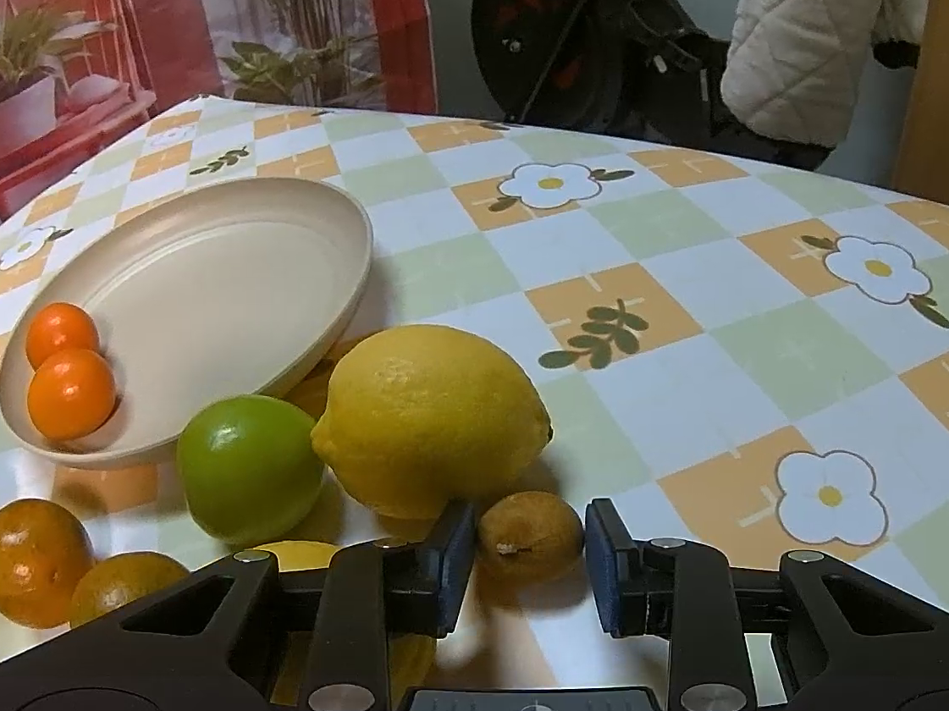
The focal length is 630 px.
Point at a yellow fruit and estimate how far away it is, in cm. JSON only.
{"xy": [428, 419], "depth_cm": 15.3}
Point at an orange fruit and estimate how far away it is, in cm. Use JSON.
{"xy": [71, 396], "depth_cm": 20.2}
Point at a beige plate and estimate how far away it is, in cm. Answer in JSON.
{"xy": [221, 293], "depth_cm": 27.9}
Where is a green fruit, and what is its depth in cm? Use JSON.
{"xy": [250, 469], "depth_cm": 16.4}
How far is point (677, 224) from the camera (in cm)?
30.5
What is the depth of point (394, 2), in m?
0.949
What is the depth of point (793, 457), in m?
0.198
